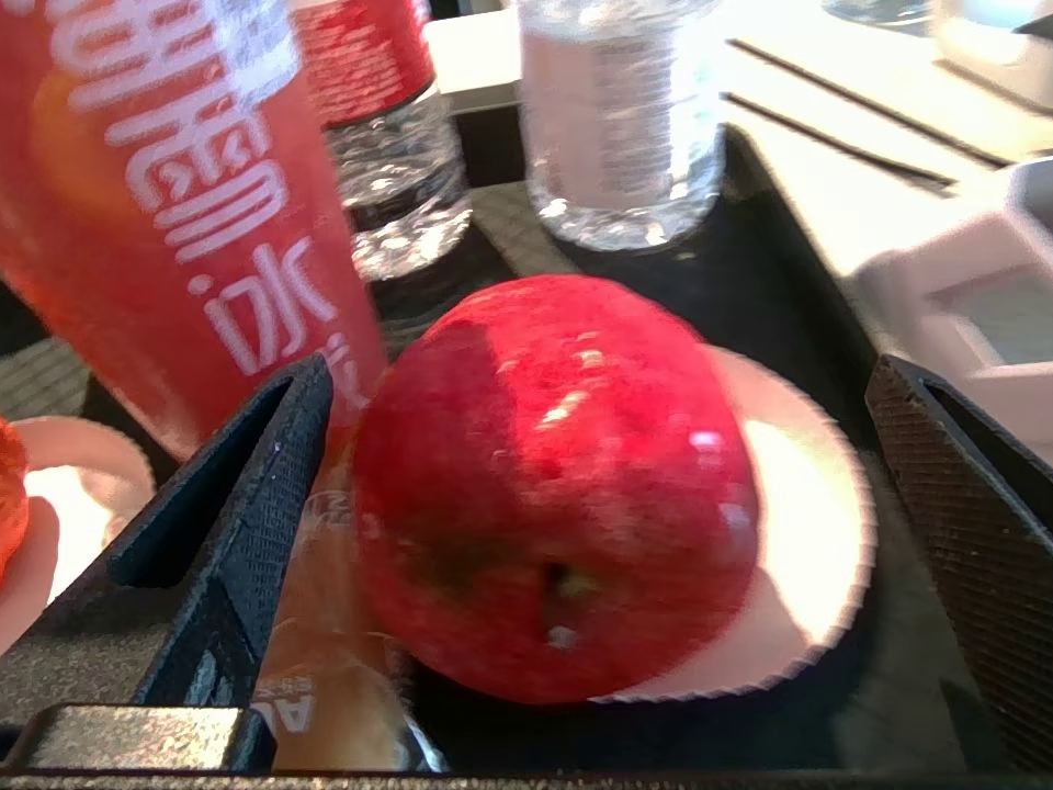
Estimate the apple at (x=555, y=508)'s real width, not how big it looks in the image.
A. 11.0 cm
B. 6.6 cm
B.
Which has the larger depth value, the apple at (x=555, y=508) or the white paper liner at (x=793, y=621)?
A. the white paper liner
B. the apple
A.
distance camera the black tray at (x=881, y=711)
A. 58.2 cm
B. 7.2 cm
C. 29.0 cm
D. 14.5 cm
D.
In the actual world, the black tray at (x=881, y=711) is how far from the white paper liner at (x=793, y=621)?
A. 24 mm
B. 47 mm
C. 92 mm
A.
